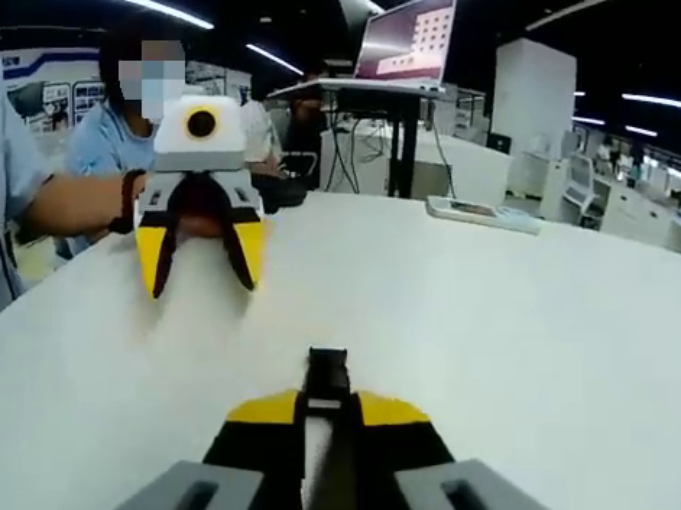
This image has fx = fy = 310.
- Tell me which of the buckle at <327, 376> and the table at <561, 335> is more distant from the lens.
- the table
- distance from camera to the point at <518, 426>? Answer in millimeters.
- around 106 mm
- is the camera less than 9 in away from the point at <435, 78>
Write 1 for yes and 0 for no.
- 0
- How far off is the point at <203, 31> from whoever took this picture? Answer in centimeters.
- around 335.2 cm
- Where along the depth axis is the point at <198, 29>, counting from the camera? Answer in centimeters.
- around 327.0 cm
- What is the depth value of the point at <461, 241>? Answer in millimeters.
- around 305 mm
